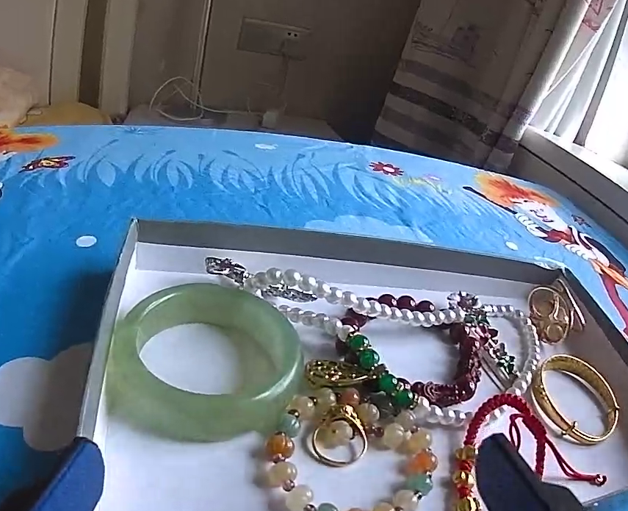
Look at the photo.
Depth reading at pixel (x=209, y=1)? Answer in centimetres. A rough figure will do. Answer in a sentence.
I'd say 92 centimetres.
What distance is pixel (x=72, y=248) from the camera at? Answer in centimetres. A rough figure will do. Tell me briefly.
About 24 centimetres.
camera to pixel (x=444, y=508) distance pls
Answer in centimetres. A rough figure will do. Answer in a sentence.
I'd say 15 centimetres.
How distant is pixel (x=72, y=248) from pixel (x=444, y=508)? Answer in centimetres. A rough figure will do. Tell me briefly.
Somewhere around 24 centimetres.
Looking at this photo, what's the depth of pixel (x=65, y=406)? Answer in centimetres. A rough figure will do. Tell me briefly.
Roughly 15 centimetres.
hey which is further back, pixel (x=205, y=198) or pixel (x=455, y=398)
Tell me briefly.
Pixel (x=205, y=198).
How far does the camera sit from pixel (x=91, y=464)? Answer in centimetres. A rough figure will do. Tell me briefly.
Around 9 centimetres.
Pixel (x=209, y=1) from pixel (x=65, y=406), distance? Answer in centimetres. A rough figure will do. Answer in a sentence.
They're about 102 centimetres apart.
